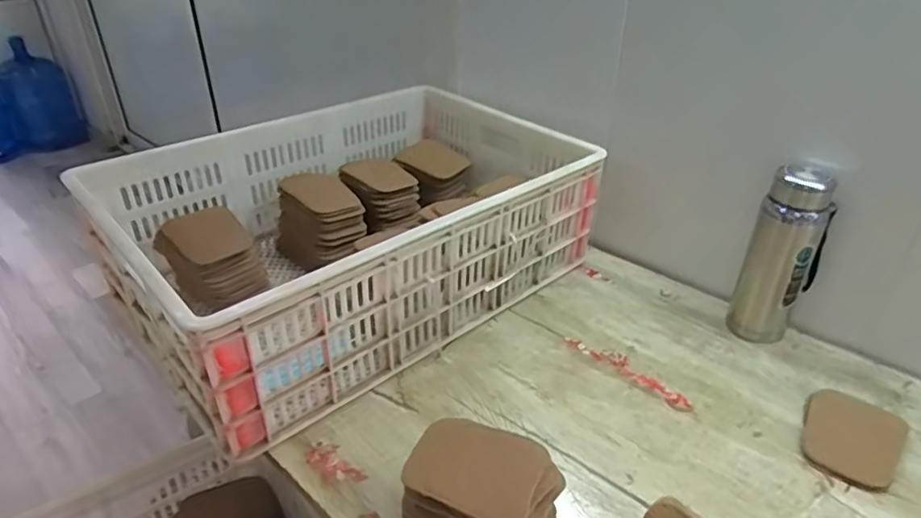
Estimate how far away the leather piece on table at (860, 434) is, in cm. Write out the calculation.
Edge pixels: (803, 418), (900, 458)
True span ≈ 11.4 cm
Apparent span = √((900 − 803)² + (458 − 418)²) = 105 px
Focal length ≈ 590 px
Depth = focal length × true span ÷ apparent span = 590 × 11.4 ÷ 105 = 64.1 cm
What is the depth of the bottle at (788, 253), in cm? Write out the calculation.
Edge pixels: (812, 165), (756, 342)
True span ≈ 23.4 cm
Apparent span = √((812 − 756)² + (342 − 165)²) = 186 px
Depth = focal length × true span ÷ apparent span = 590 × 23.4 ÷ 186 = 74.2 cm
